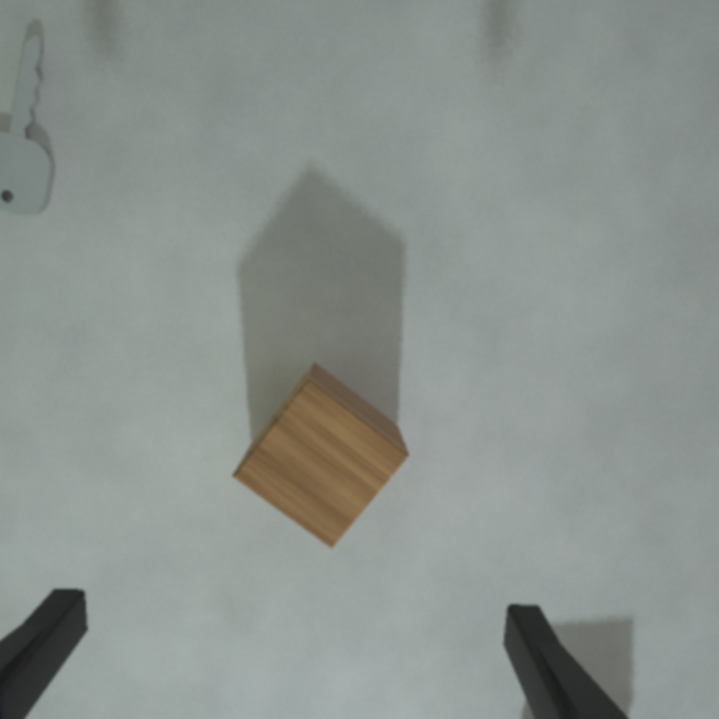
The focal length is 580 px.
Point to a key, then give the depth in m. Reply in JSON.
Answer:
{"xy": [17, 151], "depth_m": 0.186}

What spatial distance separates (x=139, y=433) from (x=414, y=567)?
0.11 metres

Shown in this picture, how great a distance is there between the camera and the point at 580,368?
0.670ft

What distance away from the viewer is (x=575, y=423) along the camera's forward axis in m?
0.21

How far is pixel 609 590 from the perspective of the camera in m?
0.21

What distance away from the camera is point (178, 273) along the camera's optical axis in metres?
0.20

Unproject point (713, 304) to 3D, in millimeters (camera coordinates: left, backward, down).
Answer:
(-119, -203, -18)

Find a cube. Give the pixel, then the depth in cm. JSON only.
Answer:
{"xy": [323, 457], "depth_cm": 16.7}

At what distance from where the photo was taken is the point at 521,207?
197 millimetres

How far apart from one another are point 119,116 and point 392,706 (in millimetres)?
233

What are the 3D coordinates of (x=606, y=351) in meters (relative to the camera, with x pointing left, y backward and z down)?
(-0.084, -0.204, -0.002)

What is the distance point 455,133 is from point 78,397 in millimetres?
156

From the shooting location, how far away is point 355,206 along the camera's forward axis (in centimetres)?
19.5

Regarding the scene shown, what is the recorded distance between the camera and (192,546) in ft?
0.68

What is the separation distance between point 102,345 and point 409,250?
0.11 meters

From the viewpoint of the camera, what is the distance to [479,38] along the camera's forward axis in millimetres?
190

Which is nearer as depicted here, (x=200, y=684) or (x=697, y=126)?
(x=697, y=126)
